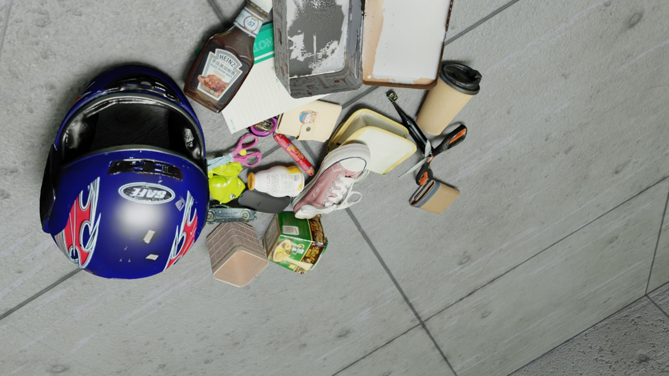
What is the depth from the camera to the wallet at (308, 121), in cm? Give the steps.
Opposite edges: (278, 119), (337, 119)
Actual span across the line of sight ≈ 11.4 cm
Apparent span = 337 - 278 = 59 px
Focal length ≈ 480 px
Depth = focal length · actual span / apparent span = 480 · 11.4 / 59 = 92.7 cm
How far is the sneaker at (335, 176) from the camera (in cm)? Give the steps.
Opposite edges: (362, 144), (308, 218)
Actual span across the line of sight ≈ 18.8 cm
Apparent span = √((362 - 308)² + (218 - 144)²) = 92 px
Depth = focal length · actual span / apparent span = 480 · 18.8 / 92 = 98.1 cm
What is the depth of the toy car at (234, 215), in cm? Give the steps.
Opposite edges: (207, 214), (256, 212)
Actual span across the line of sight ≈ 10.0 cm
Apparent span = √((256 - 207)² + (214 - 212)²) = 49 px
Depth = focal length · actual span / apparent span = 480 · 10.0 / 49 = 98.0 cm
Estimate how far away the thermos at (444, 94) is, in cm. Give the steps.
Opposite edges: (466, 65), (430, 134)
Actual span across the line of sight ≈ 15.8 cm
Apparent span = √((466 - 430)² + (134 - 65)²) = 78 px
Depth = focal length · actual span / apparent span = 480 · 15.8 / 78 = 97.2 cm
